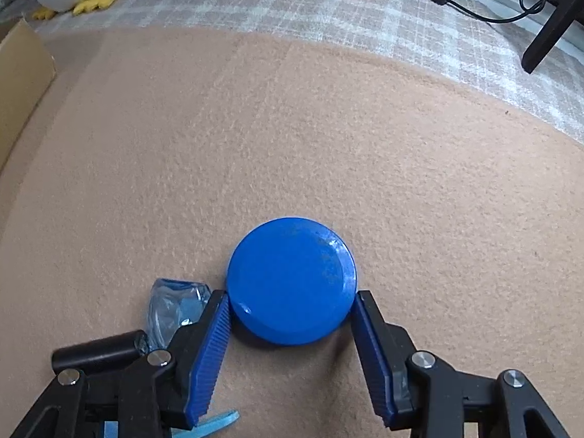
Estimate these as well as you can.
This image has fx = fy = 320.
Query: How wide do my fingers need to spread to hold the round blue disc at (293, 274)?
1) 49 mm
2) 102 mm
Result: 1)
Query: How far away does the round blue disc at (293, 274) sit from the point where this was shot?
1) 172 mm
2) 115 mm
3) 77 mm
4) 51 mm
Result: 2)
